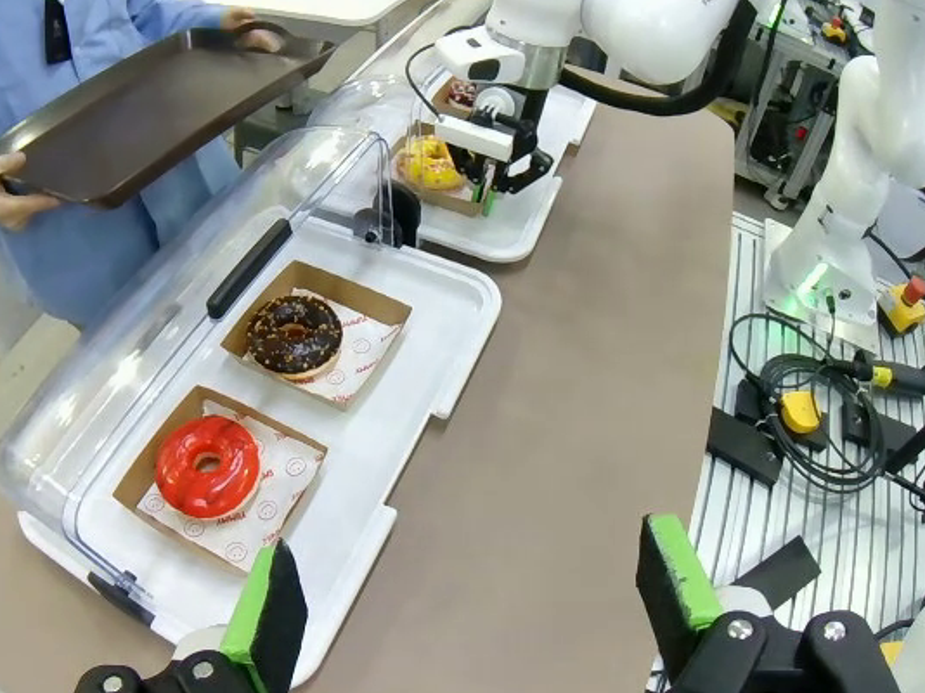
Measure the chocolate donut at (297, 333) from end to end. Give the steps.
Physical size ≈ 8.9 cm
Edge pixels: (248, 338), (342, 338)
Size in the image = 342 - 248 = 94 px
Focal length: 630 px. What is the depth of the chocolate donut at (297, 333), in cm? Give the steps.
Depth = focal length · physical size / size in the image = 630 · 8.9 / 94 = 59.6 cm
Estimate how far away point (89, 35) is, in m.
0.57
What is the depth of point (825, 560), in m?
0.64
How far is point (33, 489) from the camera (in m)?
0.34
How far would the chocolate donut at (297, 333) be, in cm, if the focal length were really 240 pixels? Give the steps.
Depth = focal length · physical size / size in the image = 240 · 8.9 / 94 = 22.7 cm
